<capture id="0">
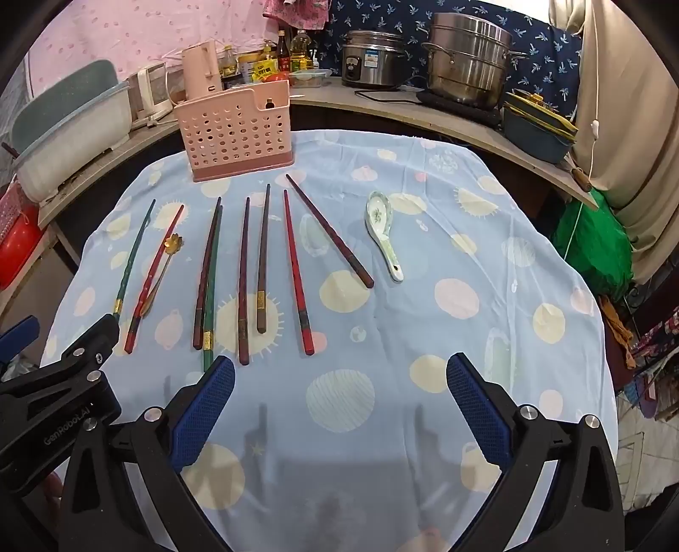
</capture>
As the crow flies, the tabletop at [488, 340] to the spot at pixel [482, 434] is 15.5 centimetres.
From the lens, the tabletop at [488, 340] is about 20.5 centimetres away.
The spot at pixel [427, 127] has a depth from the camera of 55.0 centimetres.
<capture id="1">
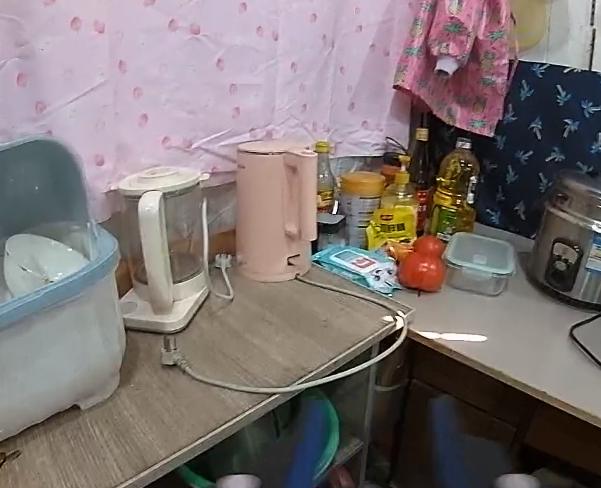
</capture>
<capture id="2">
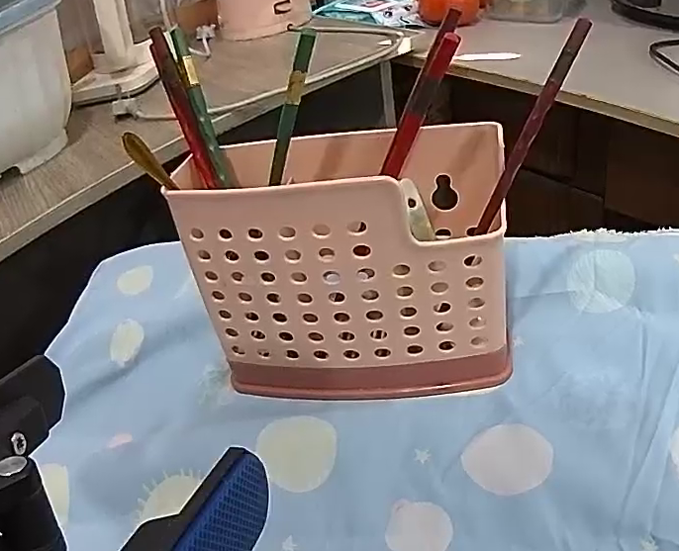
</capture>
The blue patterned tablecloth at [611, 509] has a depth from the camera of 27.0 centimetres.
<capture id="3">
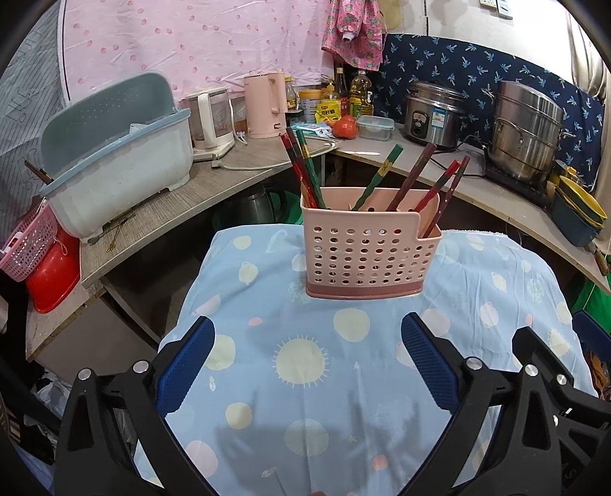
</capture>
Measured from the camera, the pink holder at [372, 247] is 27.7 centimetres away.
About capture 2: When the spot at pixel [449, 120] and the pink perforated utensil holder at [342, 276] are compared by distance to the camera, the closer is the pink perforated utensil holder at [342, 276].
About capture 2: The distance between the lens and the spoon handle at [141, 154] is 30.7 centimetres.
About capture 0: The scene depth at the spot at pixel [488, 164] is 59.4 centimetres.
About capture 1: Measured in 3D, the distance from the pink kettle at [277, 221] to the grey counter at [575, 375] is 57.0 centimetres.
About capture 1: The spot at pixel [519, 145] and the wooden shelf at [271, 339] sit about 87.5 centimetres from each other.
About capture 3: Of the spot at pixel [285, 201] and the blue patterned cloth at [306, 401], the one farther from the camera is the spot at pixel [285, 201].
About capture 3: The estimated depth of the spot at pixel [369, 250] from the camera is 28.0 centimetres.
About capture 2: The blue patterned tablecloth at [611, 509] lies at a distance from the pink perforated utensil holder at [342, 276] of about 18.6 centimetres.
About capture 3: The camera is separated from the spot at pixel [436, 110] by 65.7 centimetres.
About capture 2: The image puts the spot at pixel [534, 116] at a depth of 31.1 centimetres.
